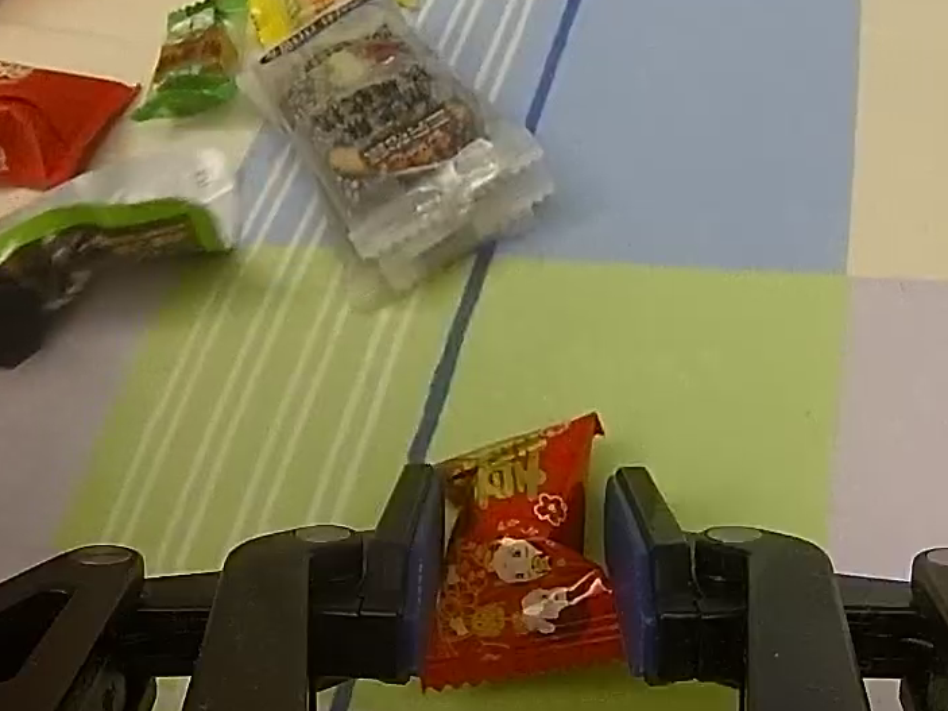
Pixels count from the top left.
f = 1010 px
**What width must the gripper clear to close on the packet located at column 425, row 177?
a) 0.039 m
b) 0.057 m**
a)

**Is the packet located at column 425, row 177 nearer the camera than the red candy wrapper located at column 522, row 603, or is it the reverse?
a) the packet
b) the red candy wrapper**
b)

